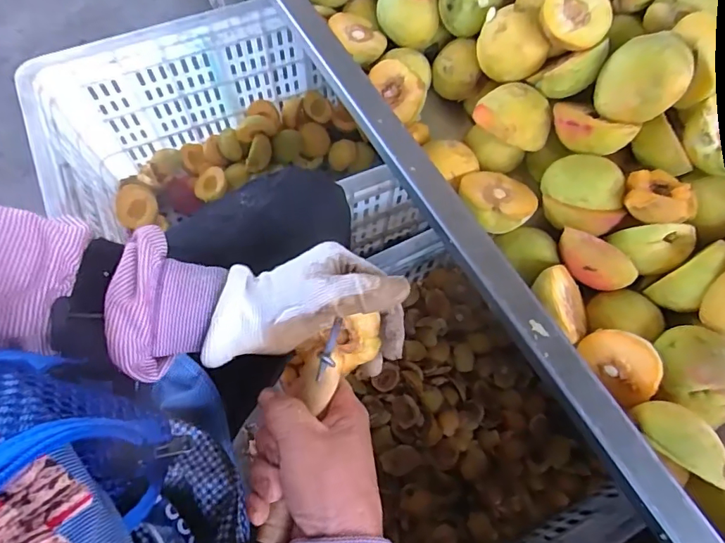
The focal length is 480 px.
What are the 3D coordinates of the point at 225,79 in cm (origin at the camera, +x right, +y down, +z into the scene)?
(-22.7, -31.9, 79.8)

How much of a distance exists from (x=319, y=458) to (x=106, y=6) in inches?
49.14

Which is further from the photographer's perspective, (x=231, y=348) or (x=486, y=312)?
(x=486, y=312)

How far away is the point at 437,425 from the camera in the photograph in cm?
55.3

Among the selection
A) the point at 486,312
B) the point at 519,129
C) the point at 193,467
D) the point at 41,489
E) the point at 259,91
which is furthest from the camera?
the point at 259,91

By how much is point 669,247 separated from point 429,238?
255mm

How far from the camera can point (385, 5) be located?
46.7cm

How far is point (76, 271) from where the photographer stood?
268 mm

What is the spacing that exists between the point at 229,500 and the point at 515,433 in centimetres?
36.7

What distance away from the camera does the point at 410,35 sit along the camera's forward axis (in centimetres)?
46.9

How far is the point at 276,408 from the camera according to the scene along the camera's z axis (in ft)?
0.916

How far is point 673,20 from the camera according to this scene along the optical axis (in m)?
0.383

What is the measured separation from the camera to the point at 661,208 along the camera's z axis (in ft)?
1.143

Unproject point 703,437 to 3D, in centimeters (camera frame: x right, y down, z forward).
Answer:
(21.0, 10.2, 29.6)

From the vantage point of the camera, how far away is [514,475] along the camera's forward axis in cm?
55.4

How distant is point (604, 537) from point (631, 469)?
0.669 ft

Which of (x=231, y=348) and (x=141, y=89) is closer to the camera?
(x=231, y=348)

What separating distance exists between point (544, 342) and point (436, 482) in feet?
0.962

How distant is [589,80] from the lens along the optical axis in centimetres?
38.7

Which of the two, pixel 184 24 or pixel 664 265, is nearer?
pixel 664 265

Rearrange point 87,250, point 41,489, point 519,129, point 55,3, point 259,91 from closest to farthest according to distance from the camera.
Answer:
point 41,489
point 87,250
point 519,129
point 259,91
point 55,3

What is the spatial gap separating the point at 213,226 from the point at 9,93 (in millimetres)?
1047

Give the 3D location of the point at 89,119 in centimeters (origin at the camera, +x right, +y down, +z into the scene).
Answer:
(-42.6, -23.7, 75.2)
